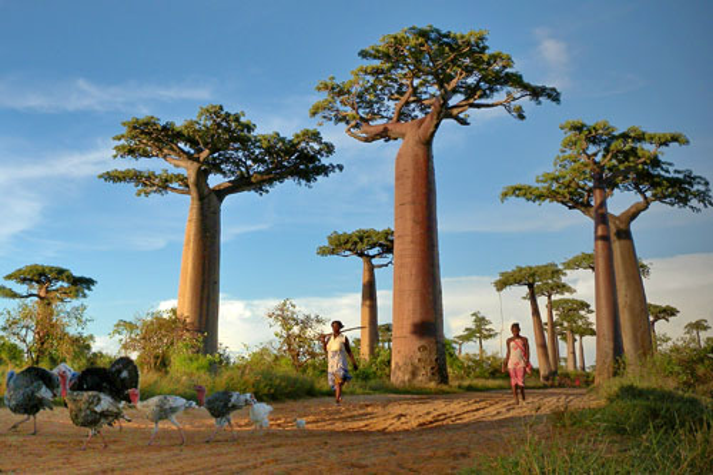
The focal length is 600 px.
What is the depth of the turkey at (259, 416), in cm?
671.5
